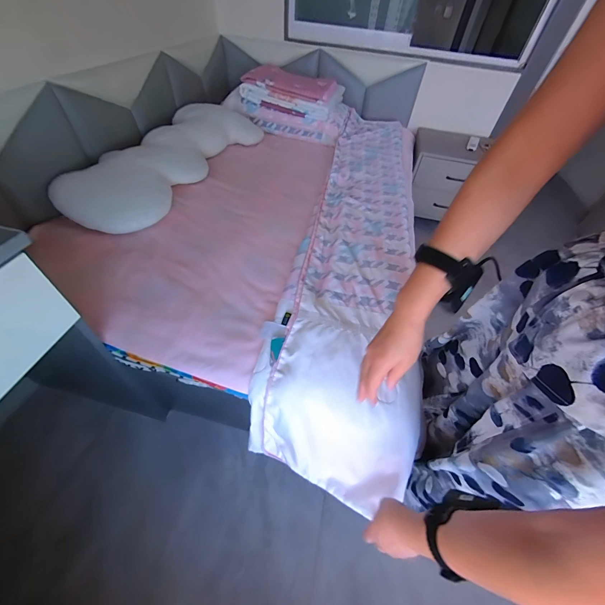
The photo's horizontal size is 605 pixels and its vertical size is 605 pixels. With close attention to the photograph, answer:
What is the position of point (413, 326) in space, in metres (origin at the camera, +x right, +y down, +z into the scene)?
(0.141, 0.031, 0.351)

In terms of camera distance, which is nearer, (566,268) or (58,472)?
(566,268)

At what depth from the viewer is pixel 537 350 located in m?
0.298

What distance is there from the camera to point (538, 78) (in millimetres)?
1209

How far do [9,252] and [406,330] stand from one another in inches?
21.12

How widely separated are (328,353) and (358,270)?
0.297 metres

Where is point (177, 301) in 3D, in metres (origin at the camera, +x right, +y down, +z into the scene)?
(-0.309, -0.003, 0.688)

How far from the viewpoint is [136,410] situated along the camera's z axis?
35.53 inches

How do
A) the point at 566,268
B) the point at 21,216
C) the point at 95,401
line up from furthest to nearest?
the point at 95,401 → the point at 21,216 → the point at 566,268

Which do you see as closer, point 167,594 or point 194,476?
point 167,594

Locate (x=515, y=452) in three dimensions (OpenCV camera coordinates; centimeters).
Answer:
(25.1, 17.7, 32.8)

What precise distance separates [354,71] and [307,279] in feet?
4.058

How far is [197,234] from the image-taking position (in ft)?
2.844

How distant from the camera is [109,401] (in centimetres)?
88.7

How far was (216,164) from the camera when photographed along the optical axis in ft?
3.680

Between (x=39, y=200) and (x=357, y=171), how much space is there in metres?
1.059

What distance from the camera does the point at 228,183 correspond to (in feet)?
3.497

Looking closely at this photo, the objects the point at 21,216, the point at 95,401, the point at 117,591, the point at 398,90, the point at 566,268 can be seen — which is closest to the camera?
the point at 566,268

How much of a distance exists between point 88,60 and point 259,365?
101.5 cm

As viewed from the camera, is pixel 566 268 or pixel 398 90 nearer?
pixel 566 268

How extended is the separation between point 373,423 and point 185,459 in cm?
63.0

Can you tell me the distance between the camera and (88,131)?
83.3 cm

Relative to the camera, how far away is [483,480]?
0.394m
